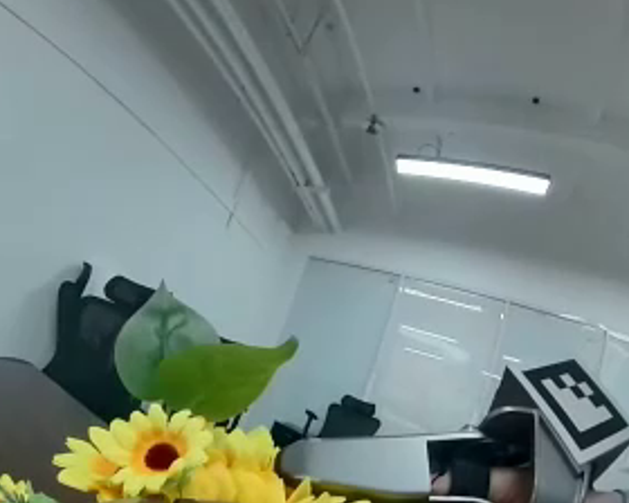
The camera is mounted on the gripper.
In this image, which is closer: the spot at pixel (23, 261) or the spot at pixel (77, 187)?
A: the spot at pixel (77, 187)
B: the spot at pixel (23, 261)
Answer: B
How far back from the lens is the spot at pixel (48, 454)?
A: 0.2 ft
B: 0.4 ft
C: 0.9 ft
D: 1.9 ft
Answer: C
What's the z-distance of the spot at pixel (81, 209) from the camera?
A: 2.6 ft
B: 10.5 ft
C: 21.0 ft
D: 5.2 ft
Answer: D
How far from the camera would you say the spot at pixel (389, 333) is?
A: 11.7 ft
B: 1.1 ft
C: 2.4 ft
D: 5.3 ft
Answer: A
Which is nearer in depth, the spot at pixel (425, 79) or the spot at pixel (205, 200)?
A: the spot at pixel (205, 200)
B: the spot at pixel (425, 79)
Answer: A
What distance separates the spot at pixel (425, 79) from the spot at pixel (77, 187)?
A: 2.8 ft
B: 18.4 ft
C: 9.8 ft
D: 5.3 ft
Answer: C
